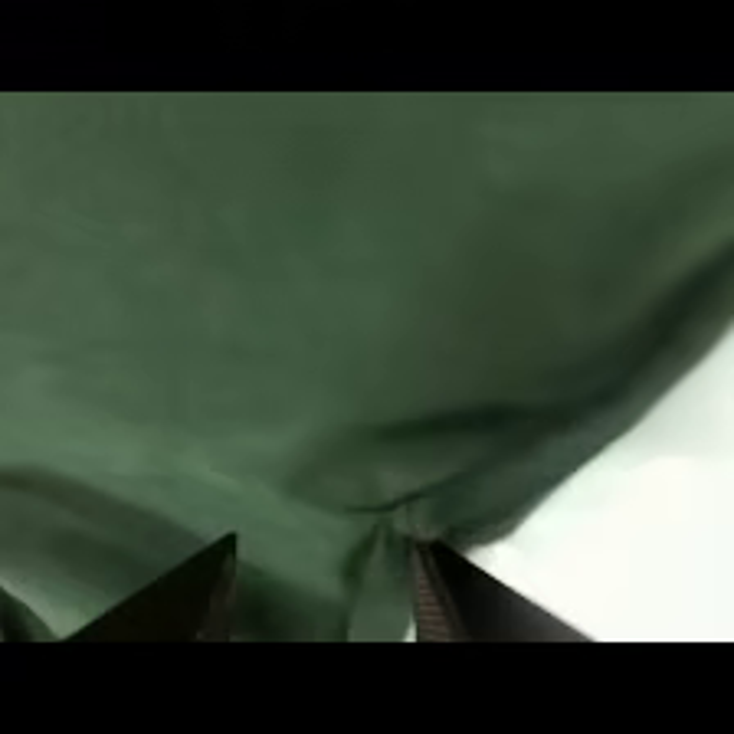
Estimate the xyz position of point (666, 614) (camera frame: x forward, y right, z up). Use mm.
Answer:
(166, 77, -46)

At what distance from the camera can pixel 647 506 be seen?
0.156m

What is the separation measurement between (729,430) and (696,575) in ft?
0.117

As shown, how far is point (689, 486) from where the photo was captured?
15.0 centimetres

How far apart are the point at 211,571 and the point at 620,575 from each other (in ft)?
0.297

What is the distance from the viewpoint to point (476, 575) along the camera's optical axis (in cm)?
16.4

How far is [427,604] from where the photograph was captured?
0.178 meters

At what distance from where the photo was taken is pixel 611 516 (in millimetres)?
161

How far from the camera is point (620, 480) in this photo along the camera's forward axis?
0.512 feet

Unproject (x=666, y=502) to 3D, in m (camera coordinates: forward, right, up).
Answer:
(0.153, 0.071, -0.019)

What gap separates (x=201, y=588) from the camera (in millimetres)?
157

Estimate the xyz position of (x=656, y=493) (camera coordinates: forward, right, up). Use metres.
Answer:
(0.153, 0.069, -0.017)

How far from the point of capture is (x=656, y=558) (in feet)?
0.527

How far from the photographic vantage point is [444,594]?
163 millimetres
